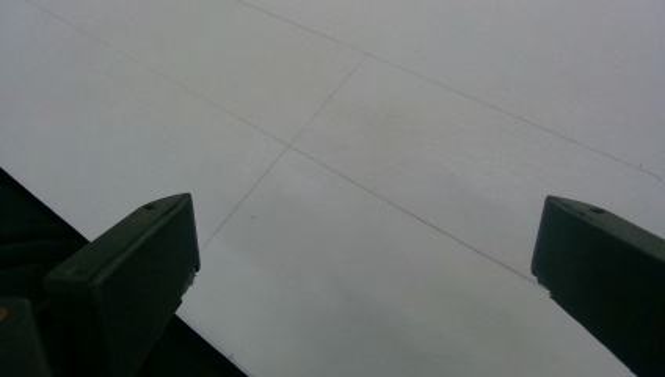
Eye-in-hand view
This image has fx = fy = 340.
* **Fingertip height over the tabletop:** 72 mm
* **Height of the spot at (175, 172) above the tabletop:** 0 mm
